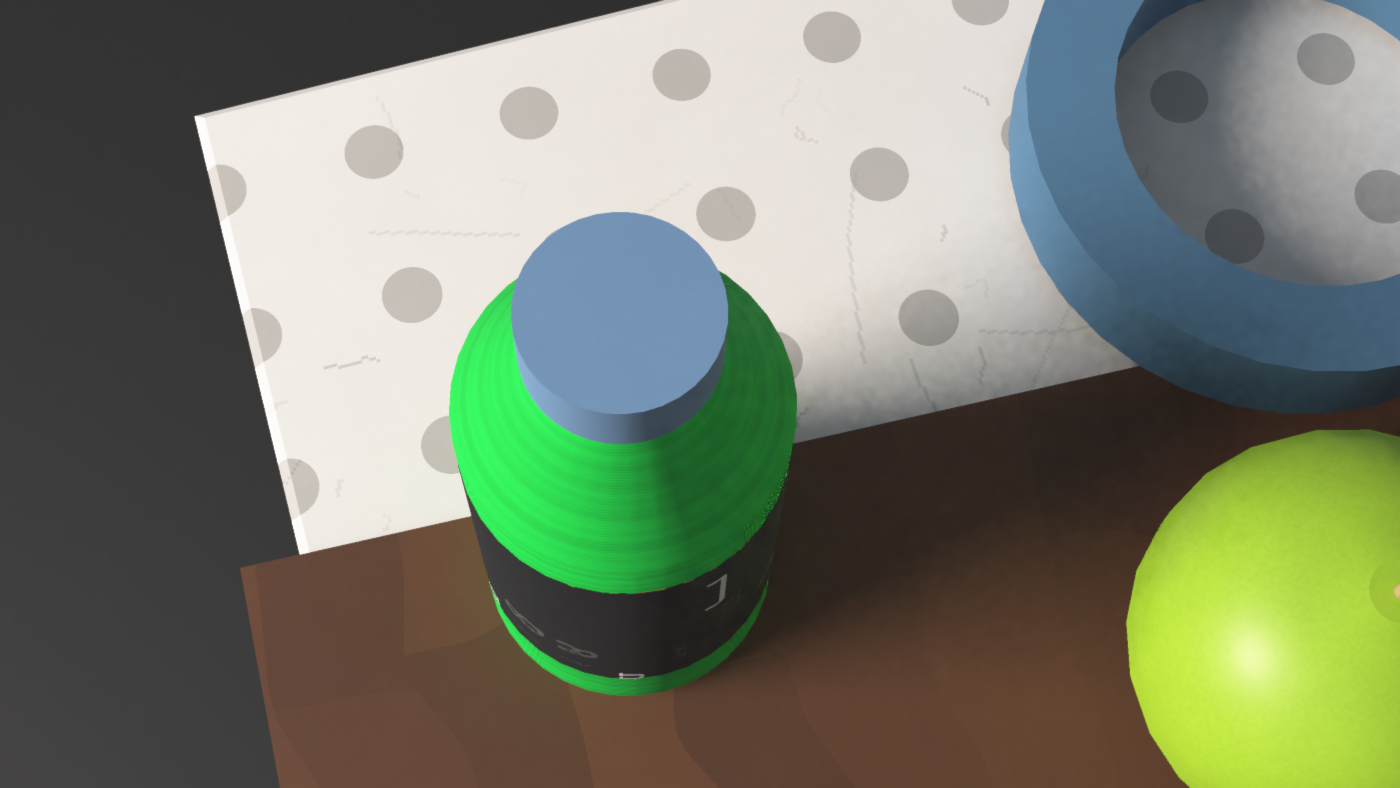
Comparing point (1104,671) and the bottle located at (624,454), the smaller distance from the camera belongs to the bottle located at (624,454).
Of the two, point (713,543) and point (1070,88), the one nearest the camera is point (713,543).
The bottle located at (624,454) lies at a distance from point (454,476) of about 12.1 centimeters.
The depth of point (1351,449) is 38.7 centimeters.
Of point (454,476) and point (555,477), the lower depth value goes to point (555,477).
